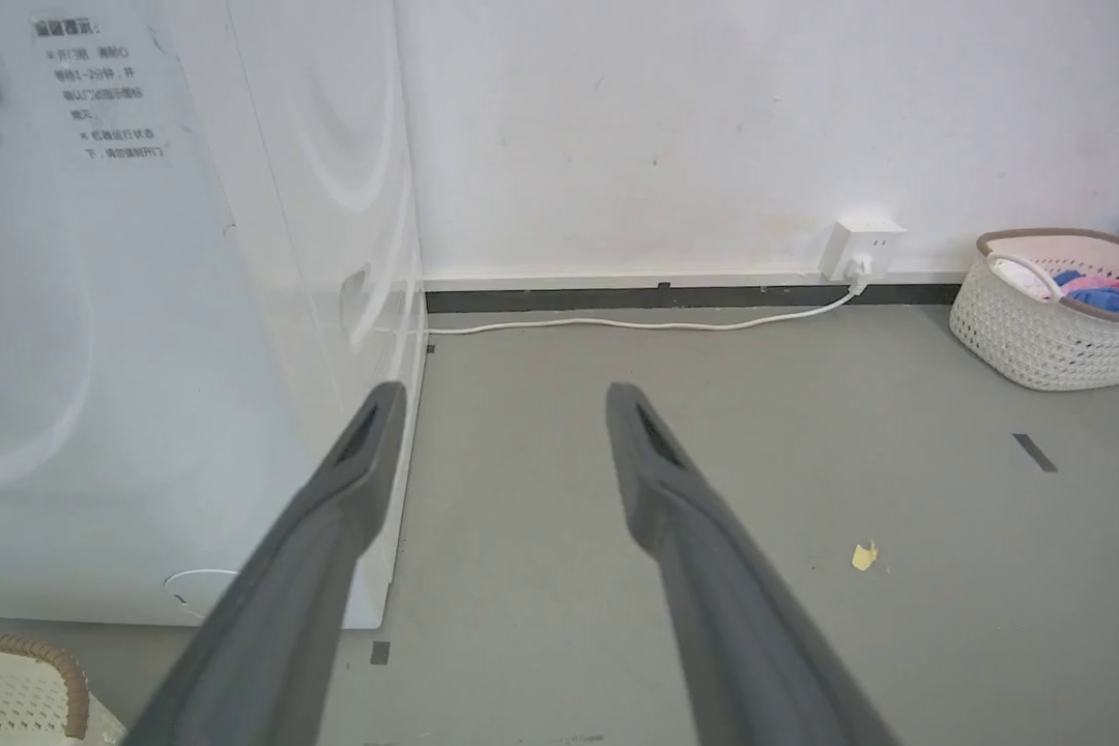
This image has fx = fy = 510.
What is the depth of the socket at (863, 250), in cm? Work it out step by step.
Actual size ≈ 10.7 cm
Opposite edges: (824, 250), (895, 250)
Size in the image = 895 - 824 = 71 px
Distance = focal length * actual size / size in the image = 510 * 10.7 / 71 = 76.9 cm
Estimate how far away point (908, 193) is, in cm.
74.4
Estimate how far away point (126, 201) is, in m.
0.20
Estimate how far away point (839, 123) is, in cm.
68.1
